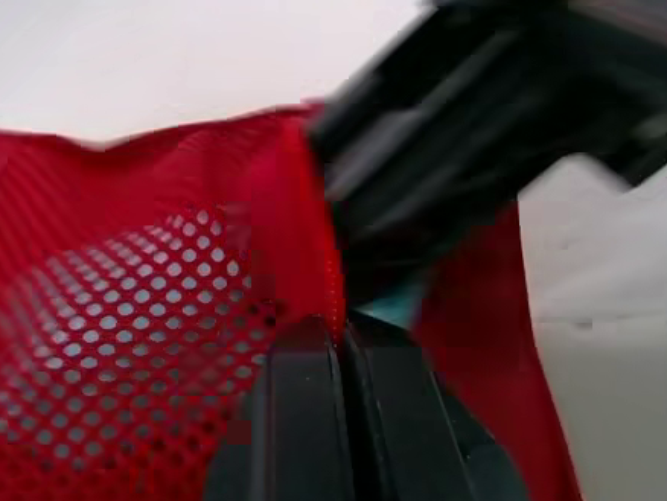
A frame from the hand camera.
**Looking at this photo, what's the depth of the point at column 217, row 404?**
About 0.113 m

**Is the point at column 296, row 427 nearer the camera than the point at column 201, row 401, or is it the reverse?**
The point at column 296, row 427

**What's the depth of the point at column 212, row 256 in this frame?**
About 0.131 m

